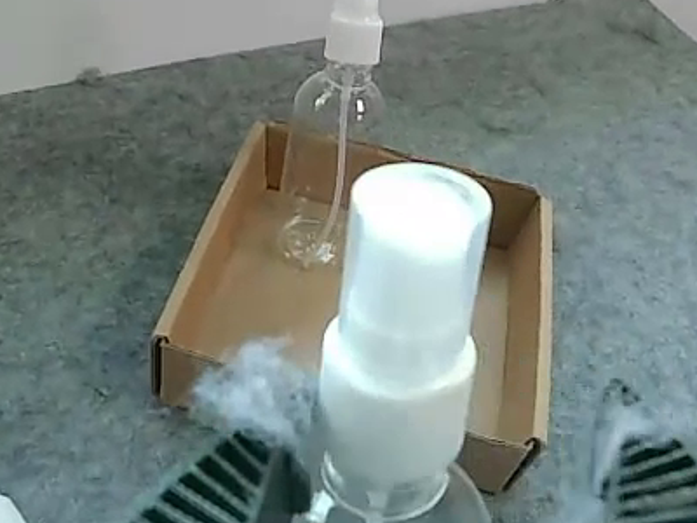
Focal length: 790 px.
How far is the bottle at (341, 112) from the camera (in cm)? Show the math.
Actual size ≈ 3.9 cm
Edges: (295, 97), (377, 124)
Apparent size = √((377 − 295)² + (124 − 97)²) = 86 px
Depth = focal length × actual size ÷ apparent size = 790 × 3.9 ÷ 86 = 35.8 cm
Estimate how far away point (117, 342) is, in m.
0.345
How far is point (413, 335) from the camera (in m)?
0.099
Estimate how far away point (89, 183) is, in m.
0.412
